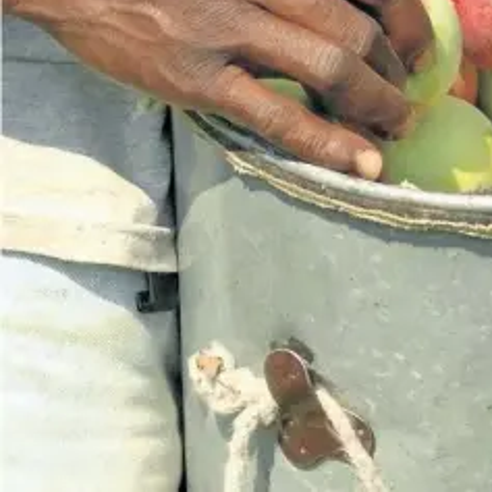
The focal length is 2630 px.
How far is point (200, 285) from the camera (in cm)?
112.9
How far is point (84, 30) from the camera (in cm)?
106.3
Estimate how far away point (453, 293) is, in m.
1.023
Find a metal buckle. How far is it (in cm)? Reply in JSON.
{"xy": [306, 412], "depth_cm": 108.3}
